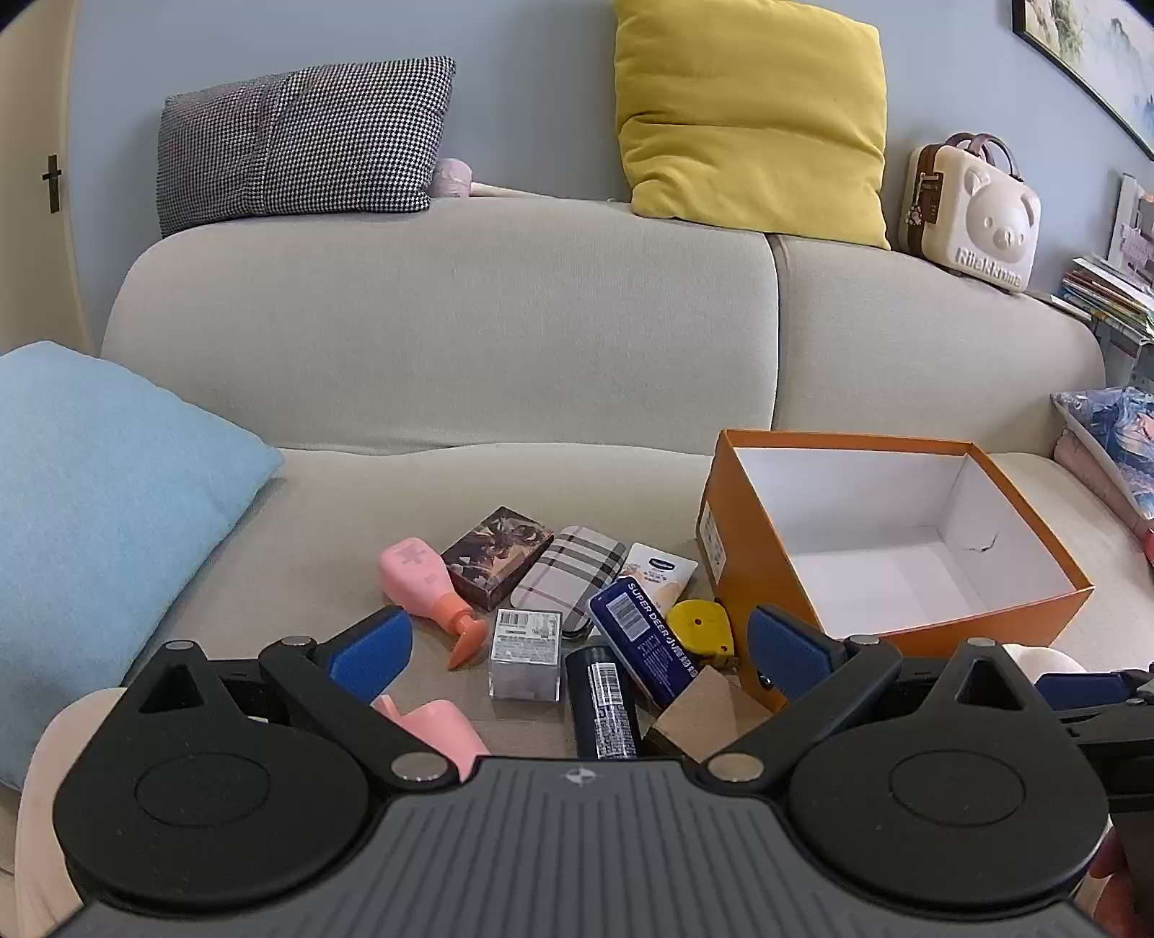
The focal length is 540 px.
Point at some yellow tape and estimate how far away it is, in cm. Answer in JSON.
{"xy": [700, 625], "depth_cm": 35.5}
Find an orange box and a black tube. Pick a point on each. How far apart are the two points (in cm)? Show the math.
Orange box: at (895, 535), depth ≈ 49.7 cm
Black tube: at (603, 704), depth ≈ 27.6 cm
Difference across the image ≈ 32.3 cm
Depth difference = 49.7 − 27.6 = 22.1 cm
Total distance = √(difference across the image² + depth difference²) = √(32.3² + 22.1²) = 39.1 cm
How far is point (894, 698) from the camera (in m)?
0.080
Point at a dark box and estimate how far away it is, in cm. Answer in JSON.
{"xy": [498, 553], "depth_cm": 40.8}
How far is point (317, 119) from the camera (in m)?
0.517
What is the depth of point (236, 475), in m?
0.446
